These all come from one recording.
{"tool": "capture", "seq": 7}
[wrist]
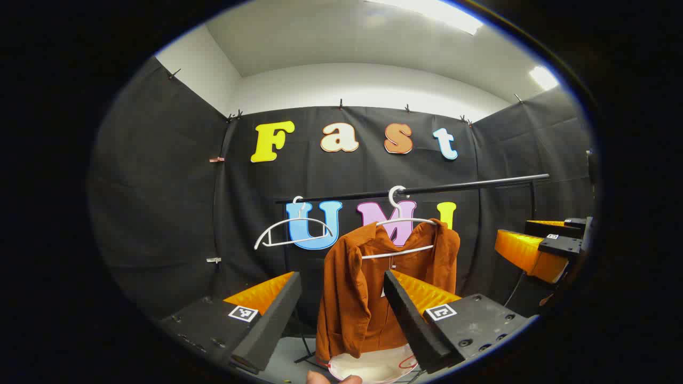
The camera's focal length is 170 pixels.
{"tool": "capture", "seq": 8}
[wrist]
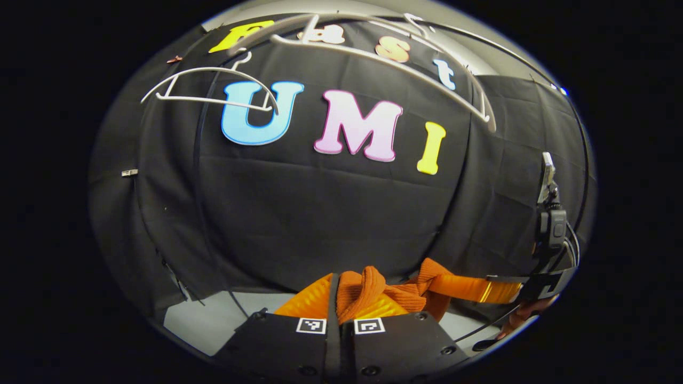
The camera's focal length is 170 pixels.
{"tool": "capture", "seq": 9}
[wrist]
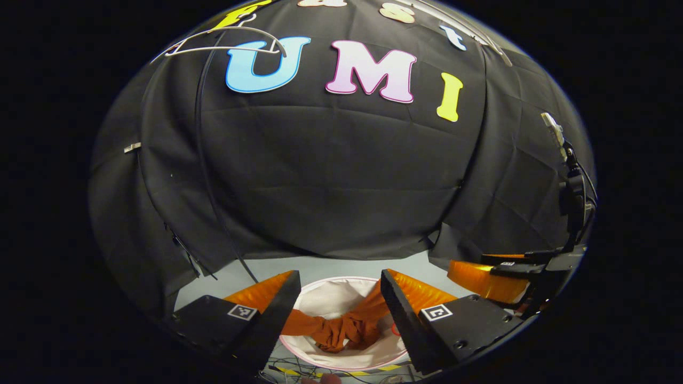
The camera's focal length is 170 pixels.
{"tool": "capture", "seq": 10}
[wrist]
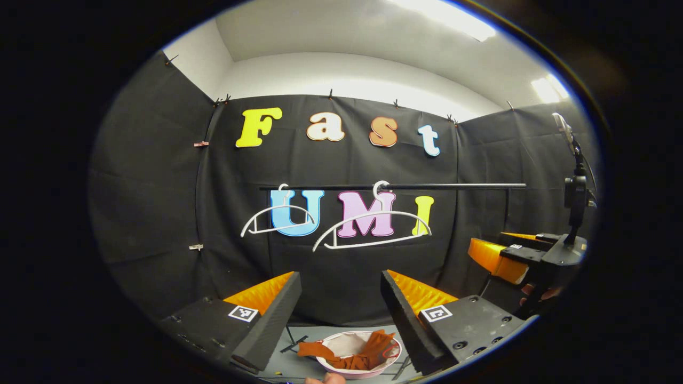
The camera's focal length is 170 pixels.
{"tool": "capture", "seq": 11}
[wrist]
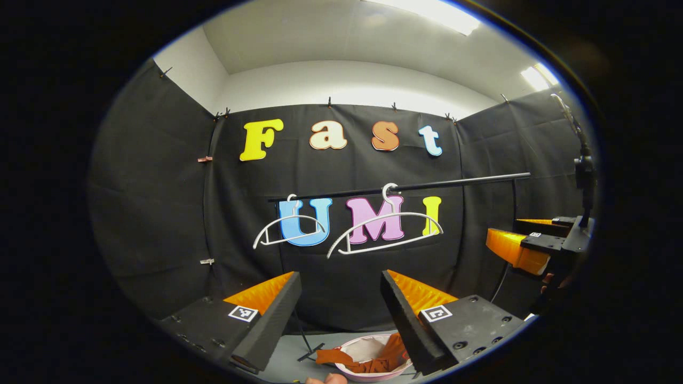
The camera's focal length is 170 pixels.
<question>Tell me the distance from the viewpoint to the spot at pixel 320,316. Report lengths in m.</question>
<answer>About 0.877 meters</answer>
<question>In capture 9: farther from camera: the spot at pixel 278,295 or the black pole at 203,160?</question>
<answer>The black pole at 203,160</answer>
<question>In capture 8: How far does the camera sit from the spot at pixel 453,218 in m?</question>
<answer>About 0.911 meters</answer>
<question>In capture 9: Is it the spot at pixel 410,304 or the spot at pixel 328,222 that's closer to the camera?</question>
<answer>The spot at pixel 410,304</answer>
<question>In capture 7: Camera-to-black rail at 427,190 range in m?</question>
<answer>About 0.376 meters</answer>
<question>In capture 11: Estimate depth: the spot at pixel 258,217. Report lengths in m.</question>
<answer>About 0.924 meters</answer>
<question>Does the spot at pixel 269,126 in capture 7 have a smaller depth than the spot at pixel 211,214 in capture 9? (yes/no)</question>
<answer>No</answer>
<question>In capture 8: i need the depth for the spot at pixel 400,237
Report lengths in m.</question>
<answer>About 0.872 meters</answer>
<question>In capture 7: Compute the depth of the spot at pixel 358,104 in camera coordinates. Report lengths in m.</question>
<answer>About 1.147 meters</answer>
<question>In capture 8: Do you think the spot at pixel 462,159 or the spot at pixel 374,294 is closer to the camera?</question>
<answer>The spot at pixel 374,294</answer>
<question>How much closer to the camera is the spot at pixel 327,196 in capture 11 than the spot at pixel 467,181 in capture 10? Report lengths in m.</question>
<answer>0.473 meters</answer>
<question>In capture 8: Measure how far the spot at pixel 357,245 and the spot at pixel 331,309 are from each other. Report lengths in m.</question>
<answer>About 0.760 meters</answer>
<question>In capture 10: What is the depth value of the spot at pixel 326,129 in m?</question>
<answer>About 1.003 meters</answer>
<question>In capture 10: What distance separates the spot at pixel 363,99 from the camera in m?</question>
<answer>About 1.061 meters</answer>
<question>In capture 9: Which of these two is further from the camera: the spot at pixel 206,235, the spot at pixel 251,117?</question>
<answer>The spot at pixel 206,235</answer>
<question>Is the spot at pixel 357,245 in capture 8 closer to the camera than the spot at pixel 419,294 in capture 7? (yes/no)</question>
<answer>No</answer>
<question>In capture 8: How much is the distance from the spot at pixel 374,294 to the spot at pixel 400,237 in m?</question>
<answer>About 0.855 meters</answer>
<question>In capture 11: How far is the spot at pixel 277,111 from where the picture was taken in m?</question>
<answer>About 1.016 meters</answer>
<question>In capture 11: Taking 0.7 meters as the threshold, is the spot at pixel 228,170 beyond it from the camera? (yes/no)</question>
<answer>Yes</answer>
